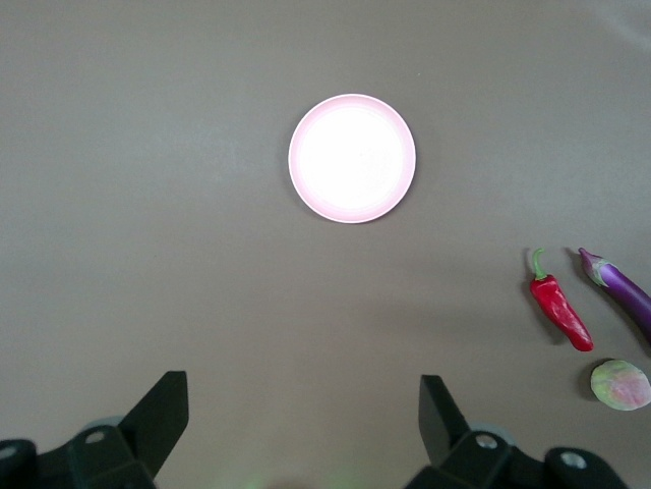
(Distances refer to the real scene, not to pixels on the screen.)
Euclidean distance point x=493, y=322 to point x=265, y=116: 20.1 inches
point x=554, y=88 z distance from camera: 24.3 inches
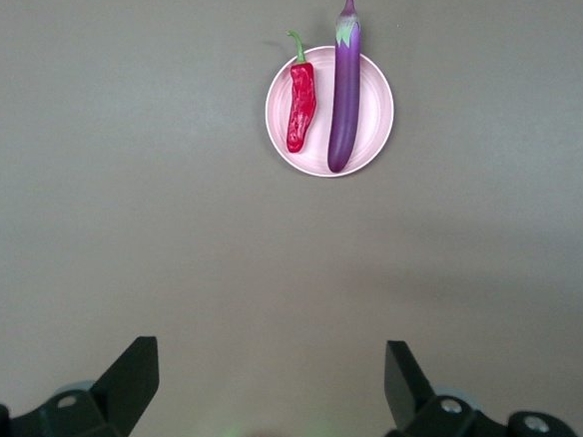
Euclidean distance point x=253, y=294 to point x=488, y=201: 16.7 inches
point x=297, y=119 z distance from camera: 23.2 inches
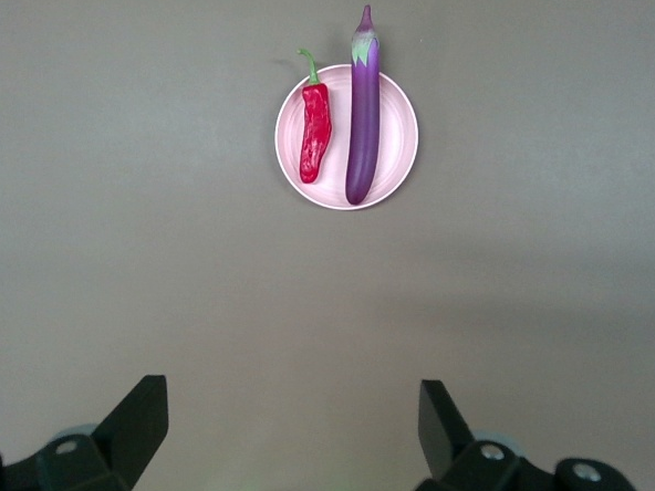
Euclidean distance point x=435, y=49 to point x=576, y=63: 7.7 inches
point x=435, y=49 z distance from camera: 23.6 inches
